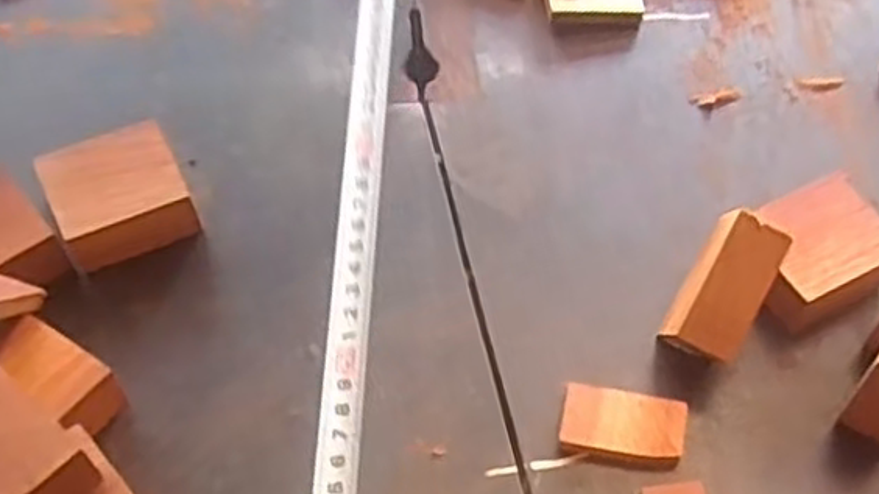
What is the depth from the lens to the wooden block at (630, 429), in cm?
45.0
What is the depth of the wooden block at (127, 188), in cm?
49.0
